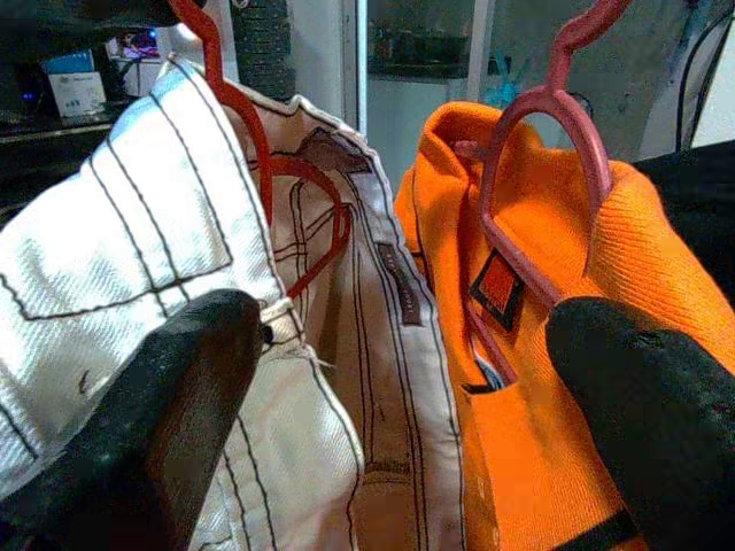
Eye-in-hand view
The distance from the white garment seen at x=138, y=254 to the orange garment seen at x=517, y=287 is 0.137 m.
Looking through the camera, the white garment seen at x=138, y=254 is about 0.107 m away.
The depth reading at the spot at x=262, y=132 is 0.171 m.
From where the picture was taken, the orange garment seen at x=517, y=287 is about 0.182 m away.
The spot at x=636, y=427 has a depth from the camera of 0.076 m.
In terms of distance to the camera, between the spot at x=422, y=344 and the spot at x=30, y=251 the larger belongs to the spot at x=422, y=344.
